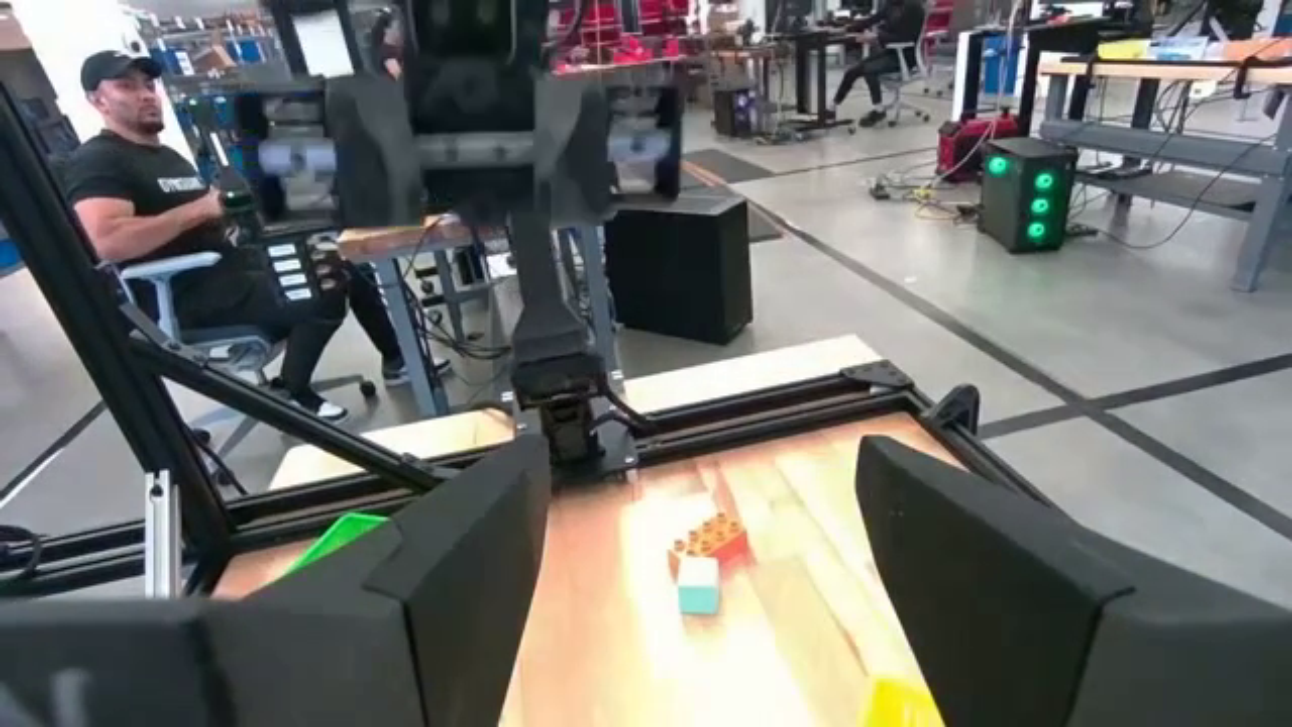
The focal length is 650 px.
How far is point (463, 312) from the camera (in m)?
2.87
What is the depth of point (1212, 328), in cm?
233.2
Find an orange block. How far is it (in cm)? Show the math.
Pixel: (719, 538)
Endpoints: (668, 562), (744, 528)
Apparent size = sqrt((744 - 668)^2 + (562 - 528)^2) = 83 px
Physical size ≈ 7.2 cm
Distance = focal length * physical size / apparent size = 650 * 7.2 / 83 = 56.4 cm
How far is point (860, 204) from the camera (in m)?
4.19
